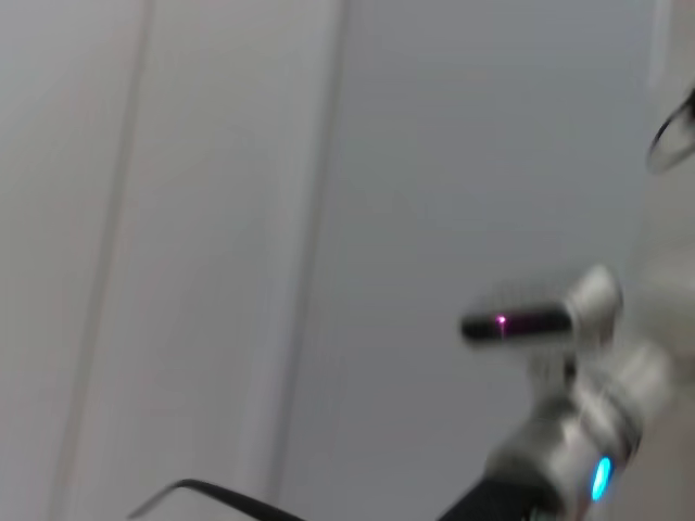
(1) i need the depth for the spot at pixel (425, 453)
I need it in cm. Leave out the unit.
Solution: 77.4
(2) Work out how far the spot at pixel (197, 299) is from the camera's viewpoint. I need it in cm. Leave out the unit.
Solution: 61.4
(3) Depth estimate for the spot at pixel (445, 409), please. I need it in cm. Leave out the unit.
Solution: 77.1
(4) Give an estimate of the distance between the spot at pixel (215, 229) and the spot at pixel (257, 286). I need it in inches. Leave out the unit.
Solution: 4.6
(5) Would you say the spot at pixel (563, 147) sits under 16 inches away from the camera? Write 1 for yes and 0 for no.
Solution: 0
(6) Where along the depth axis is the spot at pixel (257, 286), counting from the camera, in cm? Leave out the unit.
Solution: 72.9
